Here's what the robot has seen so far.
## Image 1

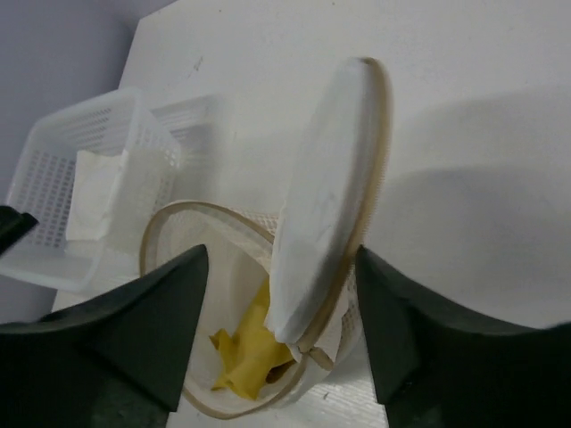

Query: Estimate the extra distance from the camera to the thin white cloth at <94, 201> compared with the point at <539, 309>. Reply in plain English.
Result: 37.6cm, approximately.
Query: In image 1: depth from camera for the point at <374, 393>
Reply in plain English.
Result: About 28.8cm from the camera.
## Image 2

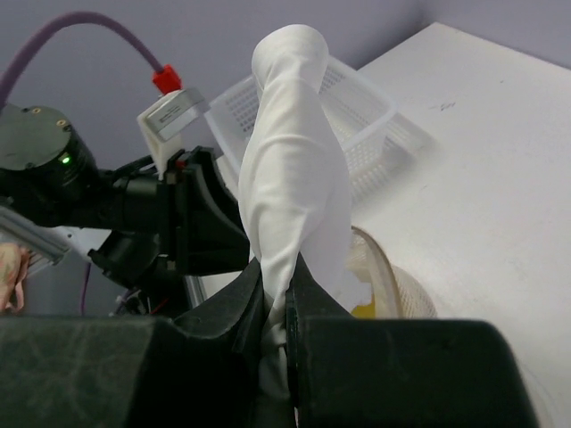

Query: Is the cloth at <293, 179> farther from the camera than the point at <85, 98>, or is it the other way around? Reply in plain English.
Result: The point at <85, 98> is further away.
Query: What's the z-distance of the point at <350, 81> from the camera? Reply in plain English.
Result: Estimated at 61.1cm.
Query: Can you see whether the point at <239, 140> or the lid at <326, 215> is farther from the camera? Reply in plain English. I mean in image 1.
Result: It's the point at <239, 140>.
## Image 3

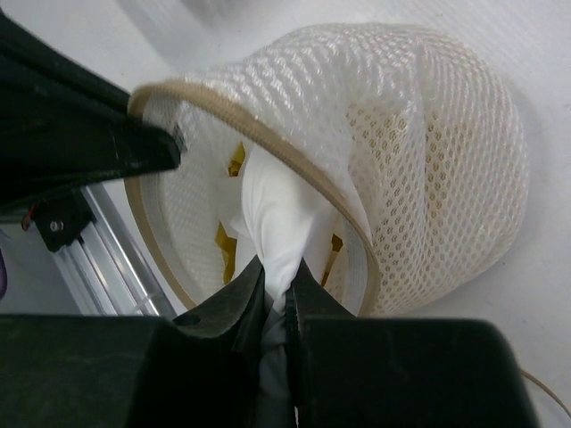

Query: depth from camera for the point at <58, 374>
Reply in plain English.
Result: Looks like 3.1cm.
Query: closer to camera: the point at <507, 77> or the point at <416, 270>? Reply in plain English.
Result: The point at <416, 270> is closer.
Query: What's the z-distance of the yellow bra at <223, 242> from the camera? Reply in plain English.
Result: That's 17.3cm.
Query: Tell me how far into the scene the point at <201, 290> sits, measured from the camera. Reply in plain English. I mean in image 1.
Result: Around 13.6cm.
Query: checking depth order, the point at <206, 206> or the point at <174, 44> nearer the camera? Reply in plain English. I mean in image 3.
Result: Should be the point at <206, 206>.
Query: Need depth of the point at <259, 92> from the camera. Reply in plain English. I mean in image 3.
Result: The camera is 9.8cm from the point at <259, 92>.
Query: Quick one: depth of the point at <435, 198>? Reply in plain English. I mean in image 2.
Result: Estimated at 51.8cm.
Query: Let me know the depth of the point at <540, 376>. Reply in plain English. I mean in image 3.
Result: Looks like 20.5cm.
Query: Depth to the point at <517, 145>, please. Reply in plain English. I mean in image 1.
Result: Depth: 28.1cm.
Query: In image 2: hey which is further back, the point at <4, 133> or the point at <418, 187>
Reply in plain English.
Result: I'd go with the point at <418, 187>.
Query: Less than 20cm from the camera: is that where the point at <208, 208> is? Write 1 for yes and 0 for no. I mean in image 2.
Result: 0
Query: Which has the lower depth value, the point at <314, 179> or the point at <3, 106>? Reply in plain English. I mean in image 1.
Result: It's the point at <314, 179>.
